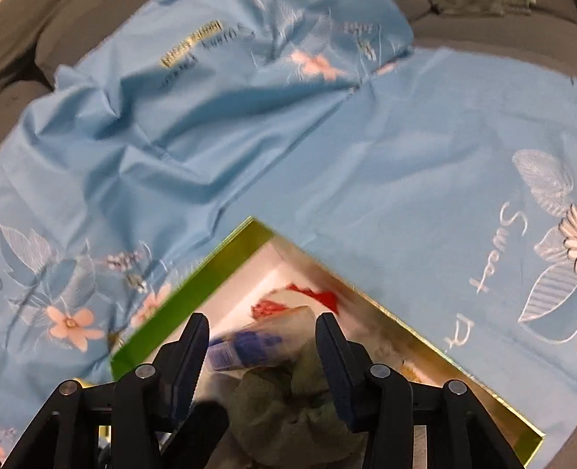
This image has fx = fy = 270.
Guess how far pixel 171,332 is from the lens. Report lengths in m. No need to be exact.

about 0.23 m

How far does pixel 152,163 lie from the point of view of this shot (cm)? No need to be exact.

about 33 cm

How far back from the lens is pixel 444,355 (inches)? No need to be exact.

about 4 in

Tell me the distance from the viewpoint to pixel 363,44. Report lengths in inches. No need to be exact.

about 15 in

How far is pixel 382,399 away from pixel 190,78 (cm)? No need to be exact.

about 36 cm

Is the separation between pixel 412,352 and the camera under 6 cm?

no

